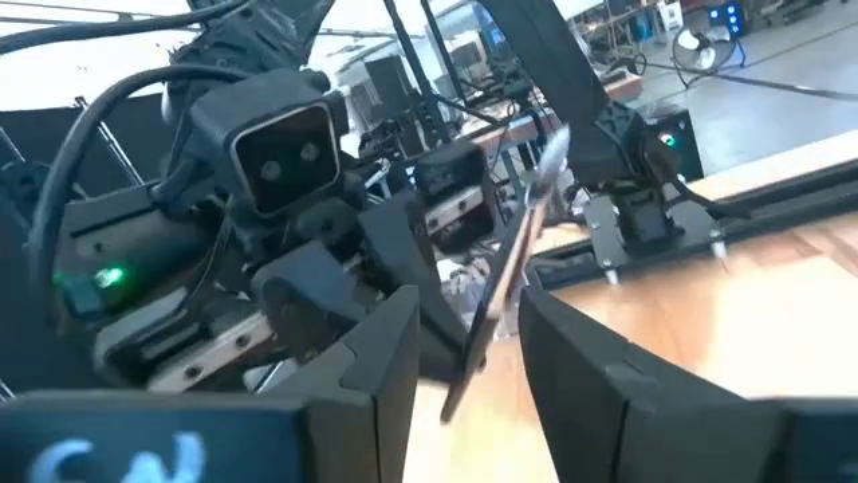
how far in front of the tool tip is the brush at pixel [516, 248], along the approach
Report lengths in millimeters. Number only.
40
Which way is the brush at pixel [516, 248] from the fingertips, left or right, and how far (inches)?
right 0.8
